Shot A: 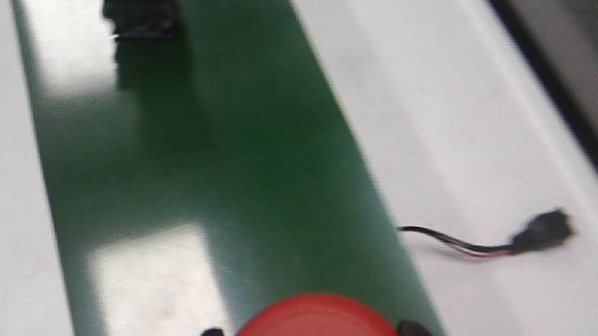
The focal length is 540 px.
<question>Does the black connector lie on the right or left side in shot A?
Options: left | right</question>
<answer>right</answer>
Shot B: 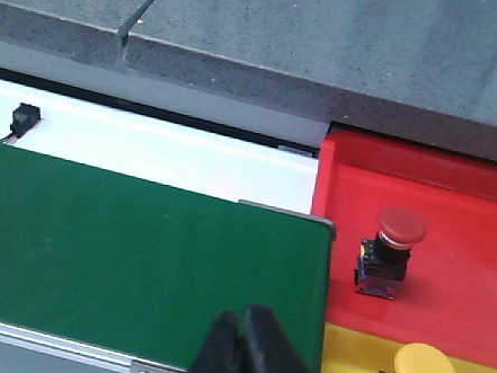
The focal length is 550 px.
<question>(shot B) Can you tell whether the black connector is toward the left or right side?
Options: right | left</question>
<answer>left</answer>
